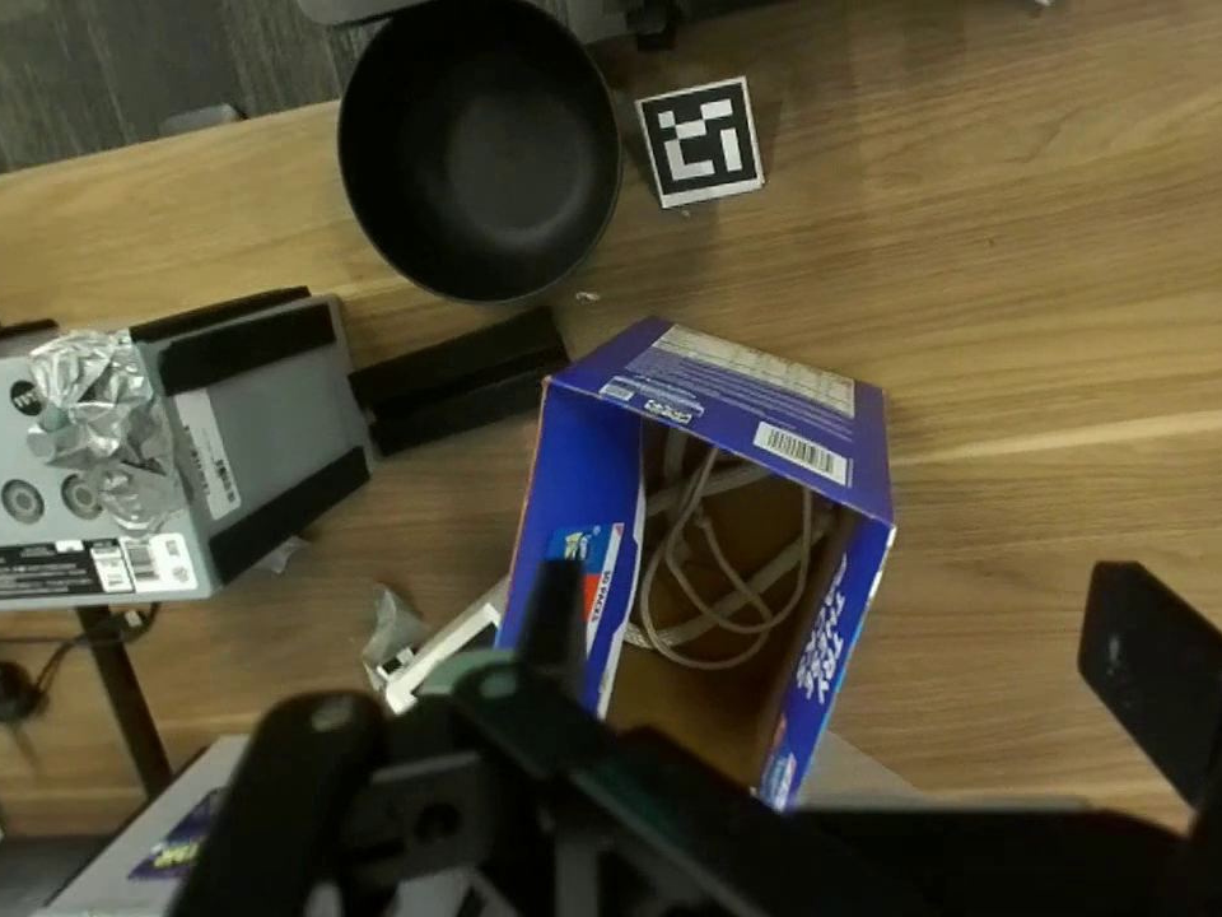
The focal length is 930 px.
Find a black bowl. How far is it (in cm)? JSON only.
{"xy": [480, 125], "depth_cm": 59.6}
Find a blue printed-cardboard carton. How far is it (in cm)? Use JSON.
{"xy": [786, 415], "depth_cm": 47.7}
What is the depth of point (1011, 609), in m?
0.646
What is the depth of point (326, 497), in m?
0.617
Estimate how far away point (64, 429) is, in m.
0.452
